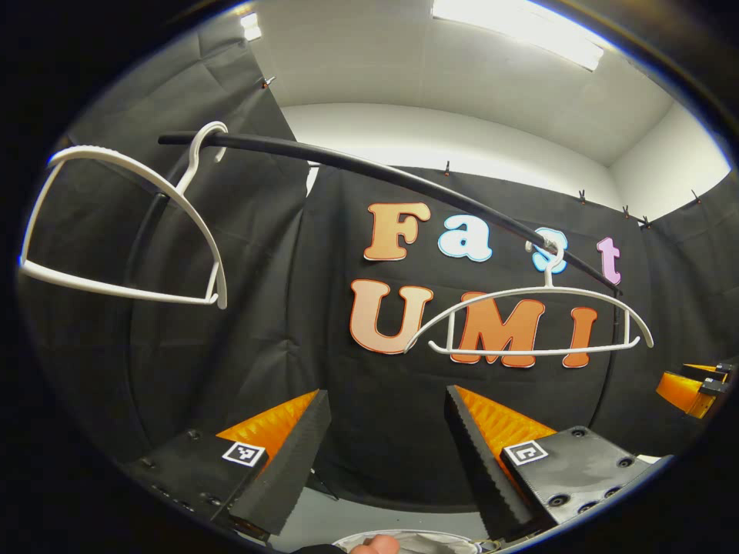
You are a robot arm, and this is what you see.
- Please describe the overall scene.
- Two white hangers hang from a dark rail in a space lined with black fabric. Colourful letters on the fabric read "Fast UMI", and a bright ceiling light is visible above. Black and orange gripper jaws extend into view from the lower part of the image.
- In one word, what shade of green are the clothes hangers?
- White
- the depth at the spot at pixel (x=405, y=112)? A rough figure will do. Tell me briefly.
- The range from the camera to the spot at pixel (x=405, y=112) is 211 centimeters.
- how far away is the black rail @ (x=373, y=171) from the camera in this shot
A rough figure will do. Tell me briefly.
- The camera is separated from the black rail @ (x=373, y=171) by 23 centimeters.
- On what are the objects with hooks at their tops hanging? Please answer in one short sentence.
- They are hanging on a black rail.
